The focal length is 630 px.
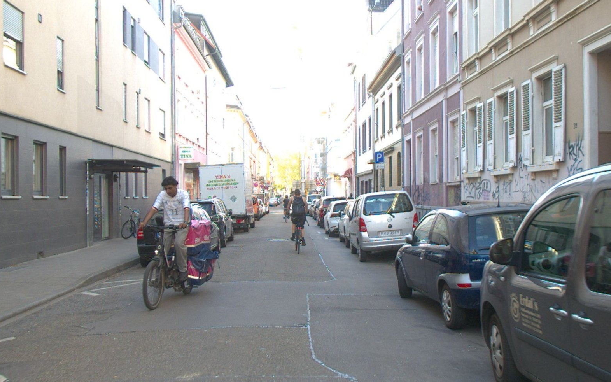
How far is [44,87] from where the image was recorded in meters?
16.5

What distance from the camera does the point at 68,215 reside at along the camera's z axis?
18.0 metres

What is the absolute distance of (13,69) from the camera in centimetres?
1457

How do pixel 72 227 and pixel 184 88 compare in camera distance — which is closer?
pixel 72 227

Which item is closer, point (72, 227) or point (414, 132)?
point (72, 227)

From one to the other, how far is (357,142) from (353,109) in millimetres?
3879

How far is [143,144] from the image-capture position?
27588 mm

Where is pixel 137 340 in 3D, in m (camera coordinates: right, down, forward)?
(-1.89, 1.60, 7.05)

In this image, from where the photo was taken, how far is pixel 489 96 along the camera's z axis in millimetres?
17265

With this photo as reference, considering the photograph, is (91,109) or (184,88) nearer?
(91,109)

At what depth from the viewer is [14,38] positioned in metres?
14.9

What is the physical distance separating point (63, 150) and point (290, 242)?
824 centimetres

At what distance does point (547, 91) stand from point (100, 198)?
579 inches

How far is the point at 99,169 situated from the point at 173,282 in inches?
465

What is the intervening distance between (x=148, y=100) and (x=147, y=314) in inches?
842

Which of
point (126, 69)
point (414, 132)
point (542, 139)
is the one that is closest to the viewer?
point (542, 139)

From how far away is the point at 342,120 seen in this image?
64359 millimetres

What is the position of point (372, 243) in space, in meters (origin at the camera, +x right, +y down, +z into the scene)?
(1.64, 1.24, 15.49)

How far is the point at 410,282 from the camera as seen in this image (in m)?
9.77

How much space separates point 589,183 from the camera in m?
3.85

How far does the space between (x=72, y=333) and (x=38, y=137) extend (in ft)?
31.6

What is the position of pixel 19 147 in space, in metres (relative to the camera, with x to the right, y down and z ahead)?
(-6.72, -0.98, 14.85)

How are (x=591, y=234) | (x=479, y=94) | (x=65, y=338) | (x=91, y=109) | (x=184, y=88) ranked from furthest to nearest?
(x=184, y=88) > (x=91, y=109) > (x=479, y=94) > (x=65, y=338) > (x=591, y=234)
